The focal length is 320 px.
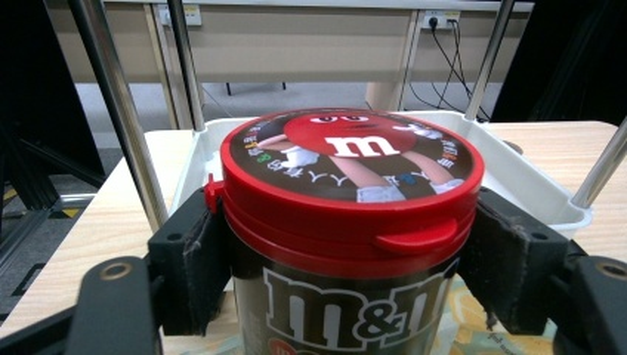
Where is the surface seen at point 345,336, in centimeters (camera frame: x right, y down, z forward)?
(0.7, 3.4, 6.8)

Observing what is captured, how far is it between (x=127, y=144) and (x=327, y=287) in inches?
5.70

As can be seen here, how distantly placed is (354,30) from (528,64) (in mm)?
740

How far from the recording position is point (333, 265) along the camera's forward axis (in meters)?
0.061

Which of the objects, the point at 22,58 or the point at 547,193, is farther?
the point at 22,58

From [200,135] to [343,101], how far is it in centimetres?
201.1

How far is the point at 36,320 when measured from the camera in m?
0.238

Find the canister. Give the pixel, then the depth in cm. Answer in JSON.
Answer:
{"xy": [348, 222], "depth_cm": 5.7}

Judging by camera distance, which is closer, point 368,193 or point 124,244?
point 368,193

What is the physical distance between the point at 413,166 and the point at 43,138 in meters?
1.464

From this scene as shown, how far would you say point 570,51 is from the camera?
1.184 m

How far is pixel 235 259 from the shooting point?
0.079m

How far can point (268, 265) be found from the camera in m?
0.067

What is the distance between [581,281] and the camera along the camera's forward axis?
0.190 ft

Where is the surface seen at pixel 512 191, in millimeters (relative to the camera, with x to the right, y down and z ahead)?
(198, 14, 317)

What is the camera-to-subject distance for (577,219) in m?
0.246

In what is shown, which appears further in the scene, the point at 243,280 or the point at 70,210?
the point at 70,210

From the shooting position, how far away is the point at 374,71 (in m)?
1.617
